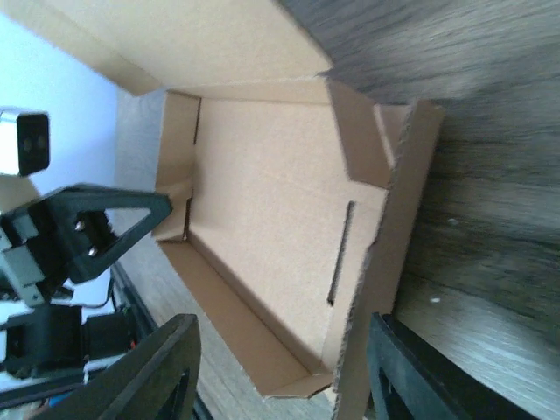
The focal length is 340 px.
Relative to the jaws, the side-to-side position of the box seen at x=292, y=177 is 0.005 meters to the right.
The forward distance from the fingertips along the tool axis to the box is 0.102 meters.
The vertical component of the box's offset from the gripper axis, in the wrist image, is 0.010 meters up.
